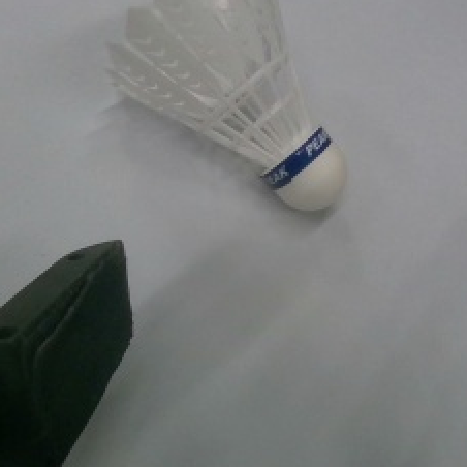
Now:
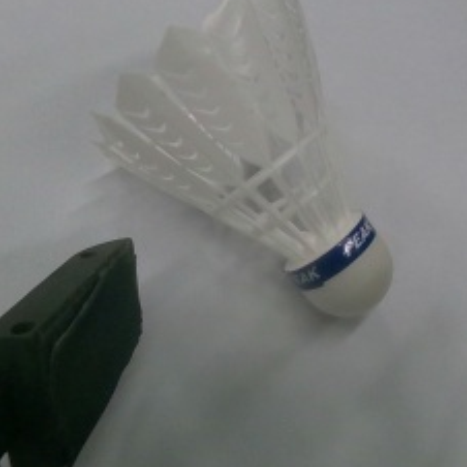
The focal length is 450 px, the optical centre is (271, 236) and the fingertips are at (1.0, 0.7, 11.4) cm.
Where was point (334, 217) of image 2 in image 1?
[298, 126]
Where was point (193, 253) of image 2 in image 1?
[186, 167]
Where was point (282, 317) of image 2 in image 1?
[260, 216]
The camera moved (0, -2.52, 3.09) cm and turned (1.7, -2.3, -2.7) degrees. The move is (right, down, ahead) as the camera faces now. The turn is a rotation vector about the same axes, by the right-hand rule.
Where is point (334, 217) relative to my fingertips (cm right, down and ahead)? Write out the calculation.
In image 1: (298, 126)
Lens distortion: small
Without the rotation = (298, 126) rotated by (-1.7, 2.3, 2.7) degrees = (321, 142)
Shift in y = 142 − 217 = -75 px
Pixels from centre = 142 − 236 = -94 px
Depth = (focal length × move down − pixels from centre × move ahead) / shift = (450 × (-2.52) − (-94) × 3.09) / (-75) = (-1134 − (-290.46)) / (-75) = -843.54 / (-75) = 11.2 cm
Right of the camera = (x − centre x) × depth / focal length = (334 − 271) × 11.2 / 450 = 1.6 cm
Down from the camera = (y − centre y) × depth / focal length = (217 − 236) × 11.2 / 450 = -0.5 cm
Offset = (right, down, depth) − fingertips = (1.6, -0.5, 11.2) − (1.0, 0.7, 11.4) = (0.6, -1.2, -0.2) cm
Would the fingertips close on that exact spot? maybe
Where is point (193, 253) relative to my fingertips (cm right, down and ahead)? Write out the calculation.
In image 1: (186, 167)
Lens distortion: small
Without the rotation = (186, 167) rotated by (-1.7, 2.3, 2.7) degrees = (208, 178)
Shift in y = 178 − 253 = -75 px
Pixels from centre = 178 − 236 = -58 px
Depth = (focal length × move down − pixels from centre × move ahead) / shift = (450 × (-2.52) − (-58) × 3.09) / (-75) = (-1134 − (-179.22)) / (-75) = -954.78 / (-75) = 12.7 cm
Right of the camera = (x − centre x) × depth / focal length = (193 − 271) × 12.7 / 450 = -2.2 cm
Down from the camera = (y − centre y) × depth / focal length = (253 − 236) × 12.7 / 450 = 0.5 cm
Offset = (right, down, depth) − fingertips = (-2.2, 0.5, 12.7) − (1.0, 0.7, 11.4) = (-3.2, -0.2, 1.3) cm
Would the fingertips close on that exact spot? maybe
